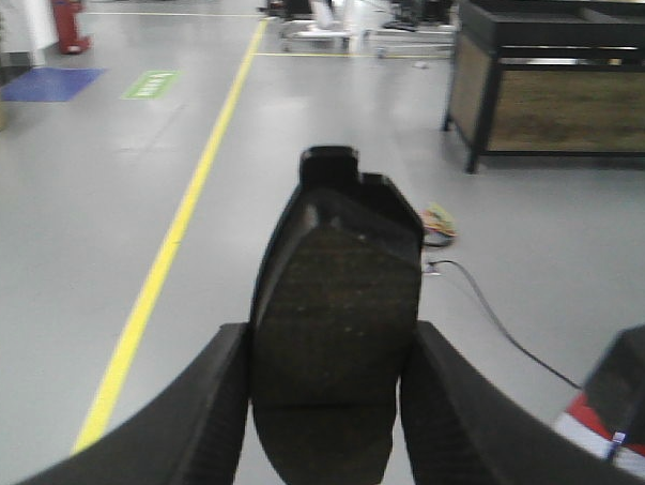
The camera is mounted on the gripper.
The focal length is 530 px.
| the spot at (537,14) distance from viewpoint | 2.5 metres |
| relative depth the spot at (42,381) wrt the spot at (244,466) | 0.2 metres |
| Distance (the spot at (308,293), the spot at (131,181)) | 2.6 metres |
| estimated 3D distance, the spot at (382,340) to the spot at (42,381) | 1.6 metres |
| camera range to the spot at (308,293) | 0.1 metres |
